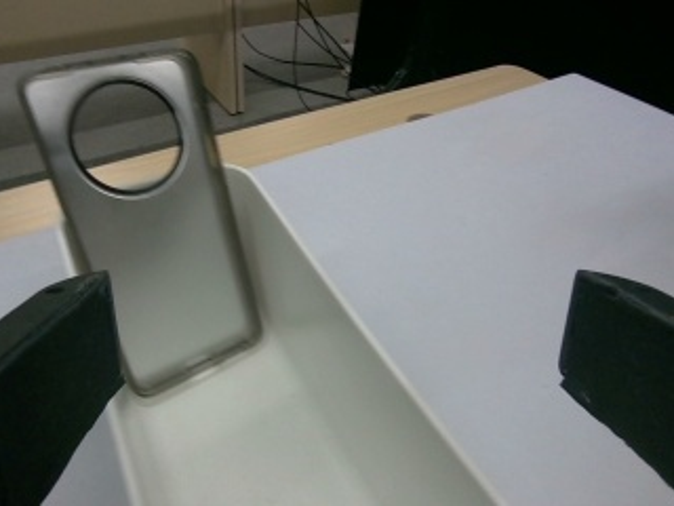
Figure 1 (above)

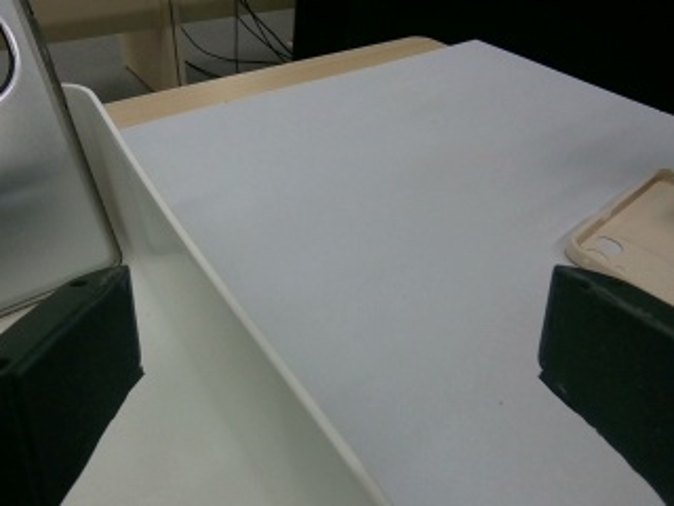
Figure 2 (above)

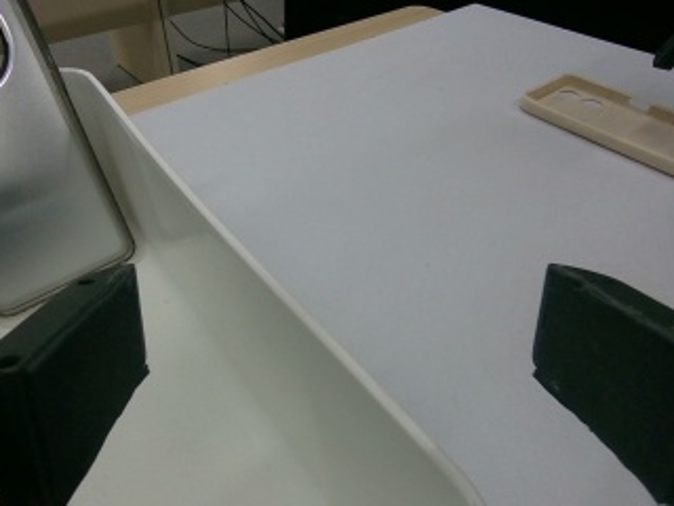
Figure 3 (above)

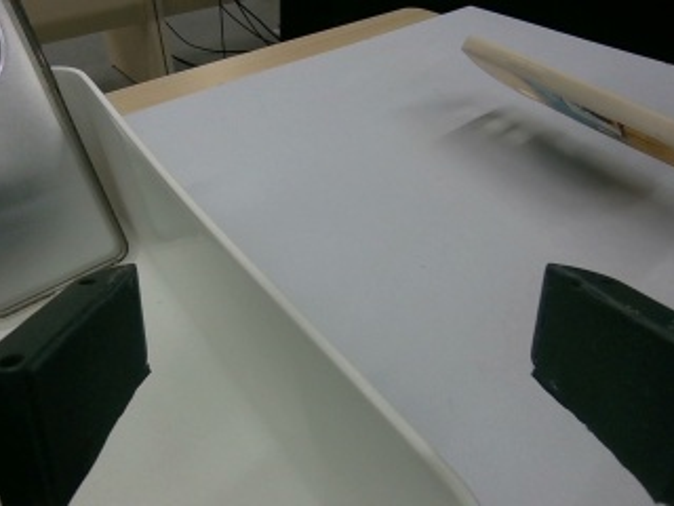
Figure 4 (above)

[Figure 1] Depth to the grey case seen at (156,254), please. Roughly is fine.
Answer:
Approx. 221 mm
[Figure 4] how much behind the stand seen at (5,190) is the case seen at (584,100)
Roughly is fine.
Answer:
Approx. 81 mm
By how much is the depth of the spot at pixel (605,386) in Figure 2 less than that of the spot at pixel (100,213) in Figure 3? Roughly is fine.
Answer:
153 mm
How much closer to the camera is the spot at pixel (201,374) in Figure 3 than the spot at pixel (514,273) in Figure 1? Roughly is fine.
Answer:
135 mm
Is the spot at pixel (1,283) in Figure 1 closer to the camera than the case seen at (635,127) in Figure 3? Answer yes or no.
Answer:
Yes
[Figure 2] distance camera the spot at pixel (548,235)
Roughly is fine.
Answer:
Approx. 343 mm
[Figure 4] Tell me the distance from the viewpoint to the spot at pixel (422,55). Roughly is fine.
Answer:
Approx. 502 mm
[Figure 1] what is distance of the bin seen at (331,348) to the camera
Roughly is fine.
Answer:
Approx. 204 mm
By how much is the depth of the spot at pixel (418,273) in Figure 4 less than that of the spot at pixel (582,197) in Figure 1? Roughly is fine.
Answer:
160 mm
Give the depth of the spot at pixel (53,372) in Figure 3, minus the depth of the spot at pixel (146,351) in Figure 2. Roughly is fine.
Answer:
-167 mm
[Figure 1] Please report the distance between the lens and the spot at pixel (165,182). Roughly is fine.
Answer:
Approx. 220 mm
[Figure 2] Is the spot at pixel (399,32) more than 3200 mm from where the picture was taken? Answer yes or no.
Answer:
No
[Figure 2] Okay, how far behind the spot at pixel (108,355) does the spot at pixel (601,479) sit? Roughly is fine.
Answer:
Approx. 132 mm
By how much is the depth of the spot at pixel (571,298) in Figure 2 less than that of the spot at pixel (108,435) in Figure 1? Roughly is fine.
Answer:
134 mm
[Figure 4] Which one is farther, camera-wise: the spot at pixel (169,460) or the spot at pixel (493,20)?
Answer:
The spot at pixel (493,20)
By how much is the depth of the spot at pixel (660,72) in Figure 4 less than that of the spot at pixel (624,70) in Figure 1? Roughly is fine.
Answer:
624 mm
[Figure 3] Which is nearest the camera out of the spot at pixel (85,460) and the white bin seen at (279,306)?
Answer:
The spot at pixel (85,460)
